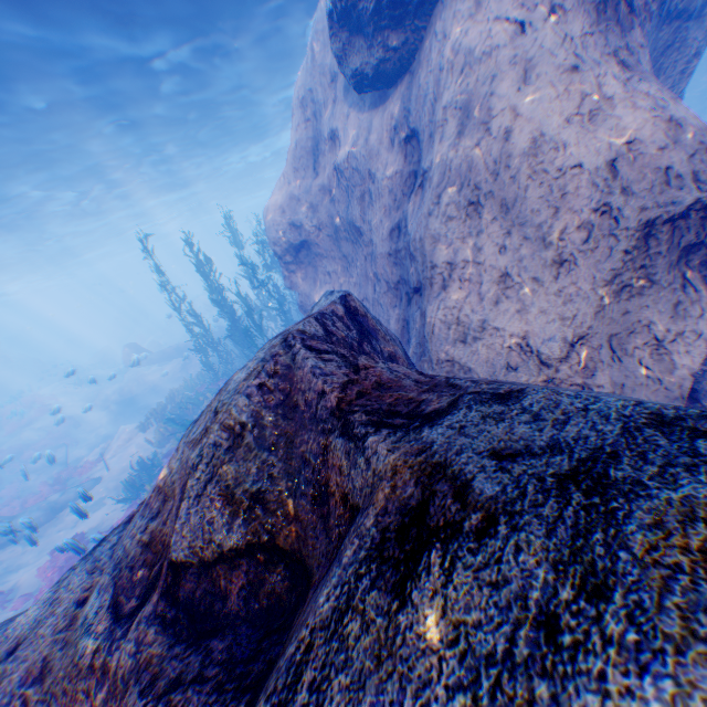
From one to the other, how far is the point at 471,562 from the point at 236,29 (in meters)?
16.1

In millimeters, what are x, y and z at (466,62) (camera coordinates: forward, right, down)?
(4973, 1593, -4095)

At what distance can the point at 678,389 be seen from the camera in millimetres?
4129

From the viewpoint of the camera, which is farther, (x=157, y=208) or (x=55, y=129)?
(x=157, y=208)

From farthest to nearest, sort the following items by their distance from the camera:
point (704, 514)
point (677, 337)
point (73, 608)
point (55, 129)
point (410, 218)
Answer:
1. point (55, 129)
2. point (410, 218)
3. point (677, 337)
4. point (73, 608)
5. point (704, 514)

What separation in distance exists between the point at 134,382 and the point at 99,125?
19.5 metres

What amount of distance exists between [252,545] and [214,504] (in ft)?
1.19

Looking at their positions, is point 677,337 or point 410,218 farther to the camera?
point 410,218

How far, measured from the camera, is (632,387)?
423cm

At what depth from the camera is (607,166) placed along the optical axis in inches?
162

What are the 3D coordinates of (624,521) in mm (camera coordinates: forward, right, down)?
(1006, 772, 479)

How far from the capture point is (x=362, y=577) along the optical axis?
1.36 metres

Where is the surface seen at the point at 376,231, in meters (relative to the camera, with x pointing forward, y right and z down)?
(7.91, 0.51, -2.73)

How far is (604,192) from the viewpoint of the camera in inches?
162

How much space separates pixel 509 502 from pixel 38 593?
13.4 metres

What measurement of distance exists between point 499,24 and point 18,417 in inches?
1402

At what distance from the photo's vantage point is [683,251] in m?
4.21

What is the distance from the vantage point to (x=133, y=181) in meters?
22.6

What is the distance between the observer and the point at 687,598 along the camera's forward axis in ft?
2.55

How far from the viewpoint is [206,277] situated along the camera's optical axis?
48.5ft

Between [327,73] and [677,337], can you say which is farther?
[327,73]

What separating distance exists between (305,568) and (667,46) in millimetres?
10197

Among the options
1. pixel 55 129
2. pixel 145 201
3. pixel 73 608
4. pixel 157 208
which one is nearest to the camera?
pixel 73 608
